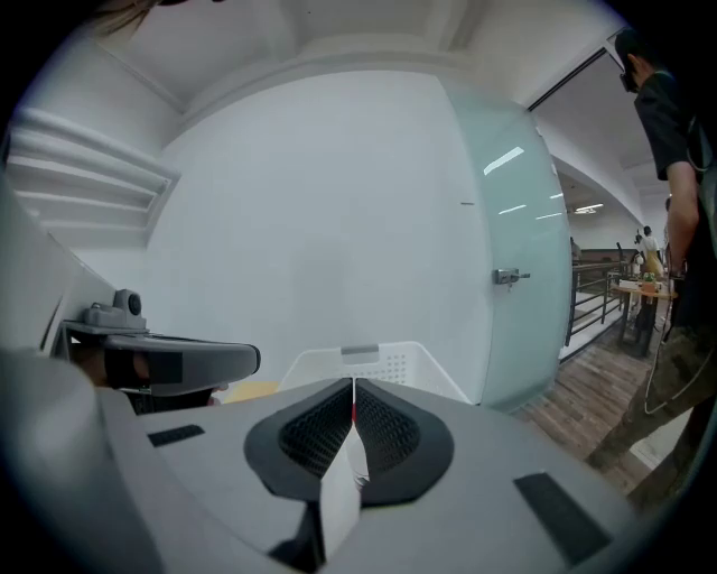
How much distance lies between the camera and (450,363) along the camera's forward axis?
0.89 meters

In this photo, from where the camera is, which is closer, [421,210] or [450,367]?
[421,210]

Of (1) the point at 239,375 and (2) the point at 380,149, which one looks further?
(2) the point at 380,149

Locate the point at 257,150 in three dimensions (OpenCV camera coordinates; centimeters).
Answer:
(-57.7, -82.9, 72.8)

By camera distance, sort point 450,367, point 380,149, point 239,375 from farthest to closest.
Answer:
point 450,367, point 380,149, point 239,375

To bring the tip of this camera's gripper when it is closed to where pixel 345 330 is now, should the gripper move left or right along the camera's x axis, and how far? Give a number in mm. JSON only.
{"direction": "left", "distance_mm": 50}

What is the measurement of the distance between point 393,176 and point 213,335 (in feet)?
4.64

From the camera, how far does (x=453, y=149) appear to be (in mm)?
727

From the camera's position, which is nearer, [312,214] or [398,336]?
[312,214]

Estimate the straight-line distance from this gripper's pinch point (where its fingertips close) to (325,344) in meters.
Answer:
0.82

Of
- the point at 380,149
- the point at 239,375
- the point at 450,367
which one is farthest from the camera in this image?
the point at 450,367

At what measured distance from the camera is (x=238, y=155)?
2.386ft

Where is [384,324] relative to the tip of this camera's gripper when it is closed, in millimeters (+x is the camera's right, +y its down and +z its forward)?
(153, 108, 756)

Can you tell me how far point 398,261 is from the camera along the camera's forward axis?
821mm

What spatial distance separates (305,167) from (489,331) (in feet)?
4.60

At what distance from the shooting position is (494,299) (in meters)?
0.74

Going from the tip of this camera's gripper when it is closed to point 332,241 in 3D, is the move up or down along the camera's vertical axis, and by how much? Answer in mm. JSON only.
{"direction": "up", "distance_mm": 307}

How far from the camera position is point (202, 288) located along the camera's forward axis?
839mm

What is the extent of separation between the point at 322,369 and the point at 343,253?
58.6 cm

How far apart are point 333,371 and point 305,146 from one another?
3.509ft

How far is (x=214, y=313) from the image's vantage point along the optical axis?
2.821 ft

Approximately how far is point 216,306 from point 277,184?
0.79 meters

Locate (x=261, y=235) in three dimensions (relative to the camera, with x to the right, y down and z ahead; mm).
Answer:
(-499, -303, 801)

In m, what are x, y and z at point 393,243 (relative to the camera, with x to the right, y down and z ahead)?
(0.184, -0.245, 0.809)

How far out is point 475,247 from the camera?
806 mm

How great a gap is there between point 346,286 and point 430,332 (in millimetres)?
516

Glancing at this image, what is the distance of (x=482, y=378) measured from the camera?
2.978ft
